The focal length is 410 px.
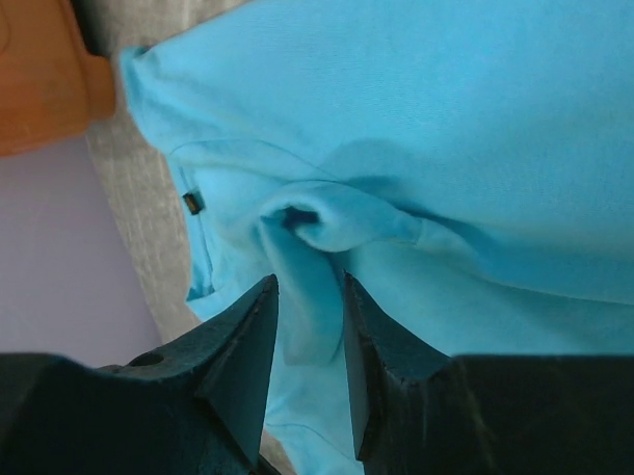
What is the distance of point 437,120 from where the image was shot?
13.1 centimetres

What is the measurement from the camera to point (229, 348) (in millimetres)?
85

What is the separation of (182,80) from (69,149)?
379 millimetres

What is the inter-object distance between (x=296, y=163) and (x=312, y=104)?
2.9 centimetres

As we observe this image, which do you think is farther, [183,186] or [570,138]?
[183,186]

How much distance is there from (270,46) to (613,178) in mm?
140

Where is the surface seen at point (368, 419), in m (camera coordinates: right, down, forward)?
(0.009, 0.033, 0.074)

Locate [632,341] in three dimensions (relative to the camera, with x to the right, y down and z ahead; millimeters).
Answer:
(89, 29, 112)

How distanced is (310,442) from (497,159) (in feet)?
0.912

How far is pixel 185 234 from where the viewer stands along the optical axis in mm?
359

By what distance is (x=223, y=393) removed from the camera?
0.078 metres

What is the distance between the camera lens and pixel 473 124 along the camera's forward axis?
12.3 cm

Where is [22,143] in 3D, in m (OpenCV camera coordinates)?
(-0.244, -0.077, 0.339)

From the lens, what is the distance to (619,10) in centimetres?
8.9

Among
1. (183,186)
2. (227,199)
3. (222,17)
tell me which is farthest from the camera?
(183,186)

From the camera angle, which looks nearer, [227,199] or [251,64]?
[251,64]

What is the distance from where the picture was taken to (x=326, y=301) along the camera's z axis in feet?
0.665

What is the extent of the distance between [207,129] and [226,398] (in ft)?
0.625

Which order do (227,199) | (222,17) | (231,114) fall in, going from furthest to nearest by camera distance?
(227,199), (231,114), (222,17)

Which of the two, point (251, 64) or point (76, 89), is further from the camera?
point (76, 89)

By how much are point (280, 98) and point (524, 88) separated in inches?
4.28

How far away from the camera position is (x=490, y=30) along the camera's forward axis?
0.110 m

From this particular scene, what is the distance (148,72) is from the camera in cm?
25.6
